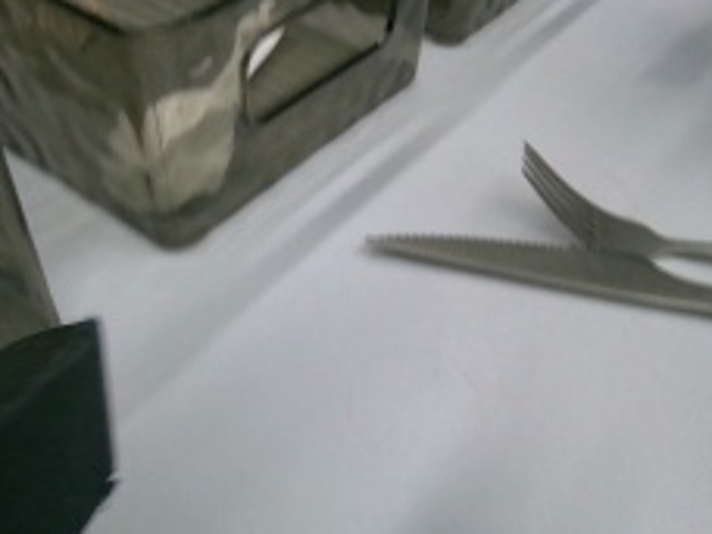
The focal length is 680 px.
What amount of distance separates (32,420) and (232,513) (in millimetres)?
107

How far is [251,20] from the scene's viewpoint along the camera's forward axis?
0.195 meters

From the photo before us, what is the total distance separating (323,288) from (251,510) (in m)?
0.078

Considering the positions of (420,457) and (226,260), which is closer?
(420,457)

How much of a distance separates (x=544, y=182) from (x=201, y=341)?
0.457 feet

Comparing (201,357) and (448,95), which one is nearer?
(201,357)

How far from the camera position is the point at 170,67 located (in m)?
0.180

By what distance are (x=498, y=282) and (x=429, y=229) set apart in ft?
0.107

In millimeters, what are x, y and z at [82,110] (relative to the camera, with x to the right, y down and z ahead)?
(-81, -46, 204)

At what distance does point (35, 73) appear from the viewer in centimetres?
20.8

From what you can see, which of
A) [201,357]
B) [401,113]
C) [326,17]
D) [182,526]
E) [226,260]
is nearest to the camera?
[182,526]

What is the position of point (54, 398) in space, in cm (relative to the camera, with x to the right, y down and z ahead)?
(-3.3, 1.5, 7.4)

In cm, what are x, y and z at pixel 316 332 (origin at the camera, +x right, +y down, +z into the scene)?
(-1.2, 2.0, 20.8)

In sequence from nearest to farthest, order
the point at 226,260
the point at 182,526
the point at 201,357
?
1. the point at 182,526
2. the point at 201,357
3. the point at 226,260

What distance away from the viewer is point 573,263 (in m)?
0.233

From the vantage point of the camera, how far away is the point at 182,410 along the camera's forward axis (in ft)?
0.609

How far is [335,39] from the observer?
1.065 ft

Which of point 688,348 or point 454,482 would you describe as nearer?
point 454,482

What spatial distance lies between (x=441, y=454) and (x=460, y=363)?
3.2 centimetres

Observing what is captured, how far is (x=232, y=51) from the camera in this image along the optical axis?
19.6 centimetres

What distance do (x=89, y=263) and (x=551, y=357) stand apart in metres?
0.150

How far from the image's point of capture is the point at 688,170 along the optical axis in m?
0.283

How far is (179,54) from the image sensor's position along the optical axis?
18.0cm
